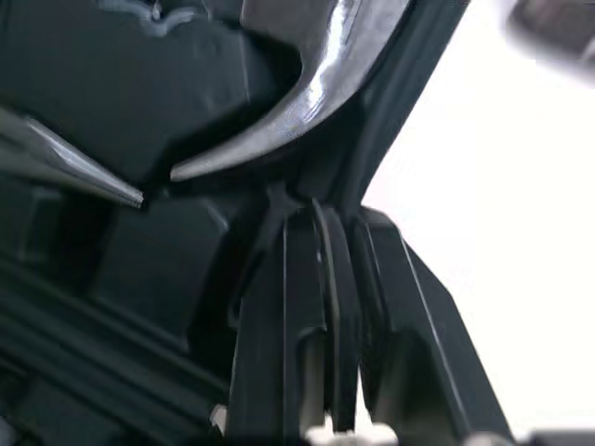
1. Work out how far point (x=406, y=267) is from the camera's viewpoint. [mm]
67 mm
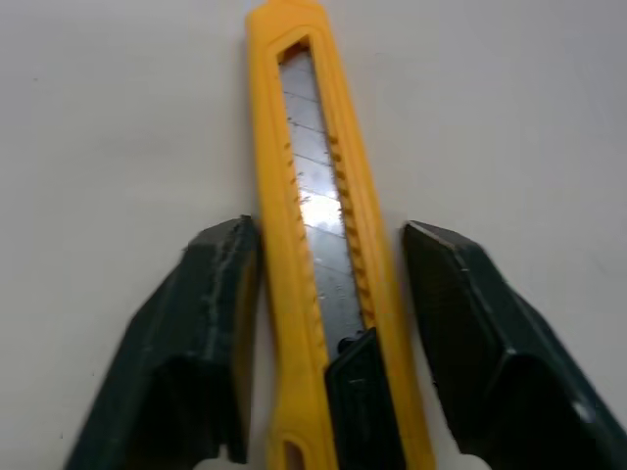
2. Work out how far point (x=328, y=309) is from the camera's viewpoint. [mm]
87 mm
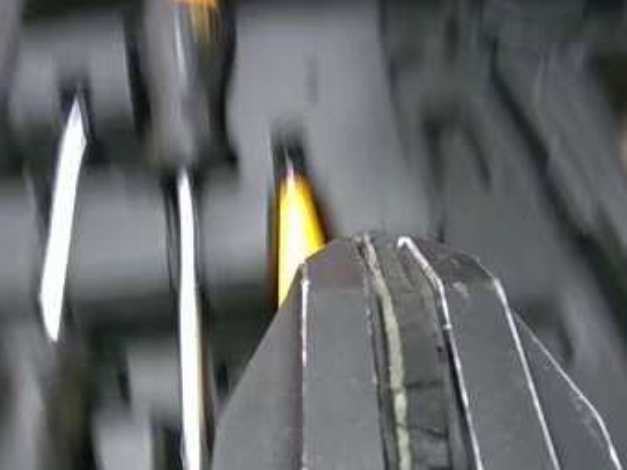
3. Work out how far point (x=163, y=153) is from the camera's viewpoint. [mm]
193 mm
